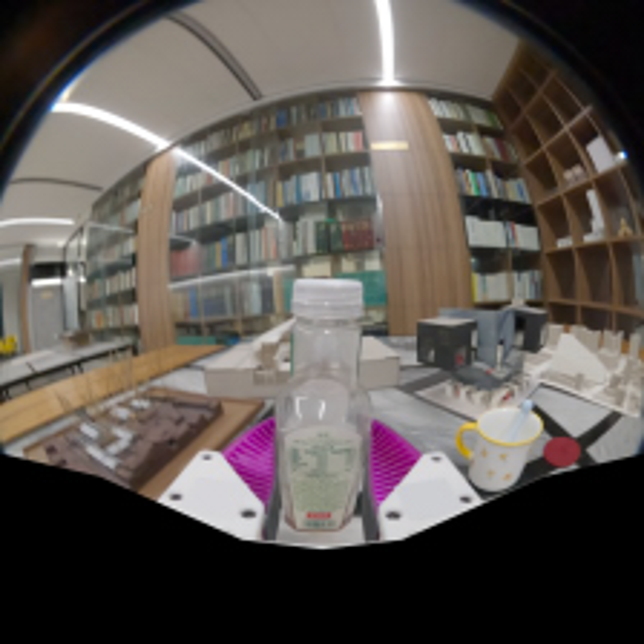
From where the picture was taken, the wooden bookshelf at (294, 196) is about 207.6 cm away.
